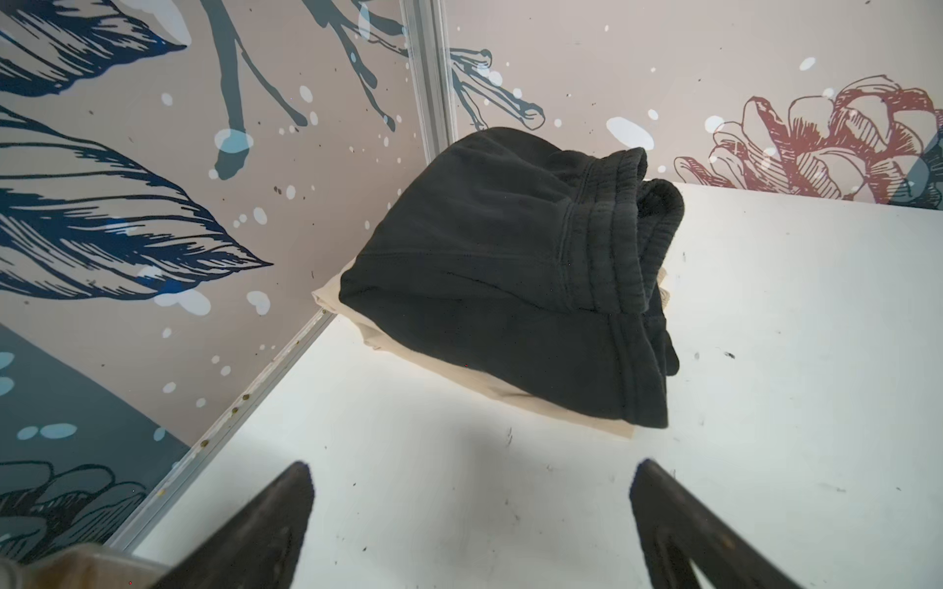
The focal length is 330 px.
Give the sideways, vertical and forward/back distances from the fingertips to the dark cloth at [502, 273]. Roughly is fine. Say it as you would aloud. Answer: Right one inch, then up zero inches, then forward five inches
